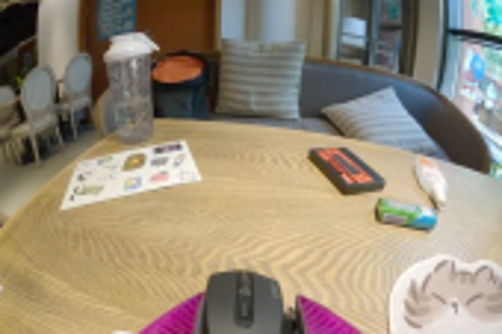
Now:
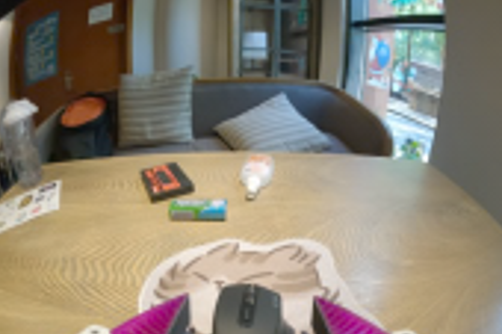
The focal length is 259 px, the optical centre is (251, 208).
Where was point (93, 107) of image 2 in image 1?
[188, 67]
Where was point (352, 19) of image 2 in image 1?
[450, 25]
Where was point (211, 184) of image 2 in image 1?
[393, 183]
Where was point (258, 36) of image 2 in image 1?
[356, 24]
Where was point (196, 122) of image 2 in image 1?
[303, 100]
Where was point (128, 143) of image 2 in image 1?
[228, 110]
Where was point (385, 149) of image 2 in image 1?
[484, 166]
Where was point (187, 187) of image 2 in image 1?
[380, 183]
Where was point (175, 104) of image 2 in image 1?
[284, 78]
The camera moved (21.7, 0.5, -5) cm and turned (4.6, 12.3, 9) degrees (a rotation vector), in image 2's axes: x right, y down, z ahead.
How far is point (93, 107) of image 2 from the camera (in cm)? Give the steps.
Match in image 1: (188, 67)
Lens distortion: too large to triangulate
Depth by eye: about 114.8 cm
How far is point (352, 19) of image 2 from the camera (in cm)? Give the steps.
Match in image 1: (450, 25)
Lens distortion: too large to triangulate
Depth by eye: about 152.3 cm
